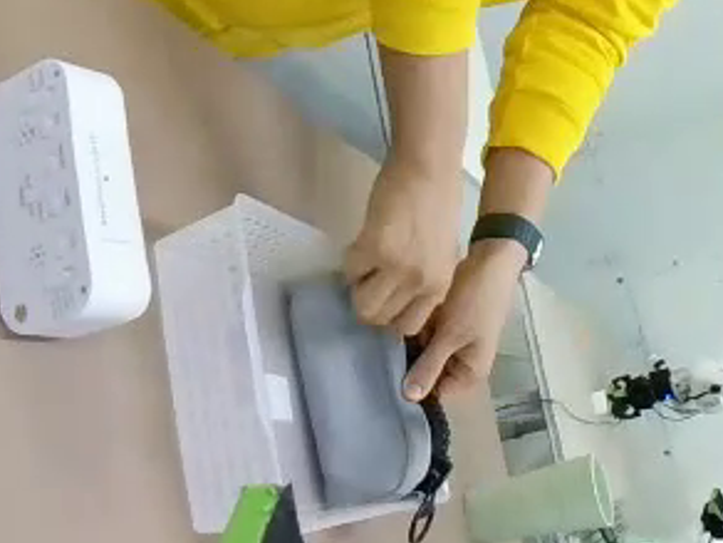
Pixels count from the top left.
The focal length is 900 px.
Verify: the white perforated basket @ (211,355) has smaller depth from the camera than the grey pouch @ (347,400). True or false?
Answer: true
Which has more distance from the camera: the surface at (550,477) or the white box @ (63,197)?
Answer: surface at (550,477)
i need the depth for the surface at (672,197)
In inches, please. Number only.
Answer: 140.1
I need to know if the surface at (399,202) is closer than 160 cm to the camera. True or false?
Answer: true
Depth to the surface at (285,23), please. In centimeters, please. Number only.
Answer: 78.1
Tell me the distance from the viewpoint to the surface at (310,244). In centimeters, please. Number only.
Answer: 67.7
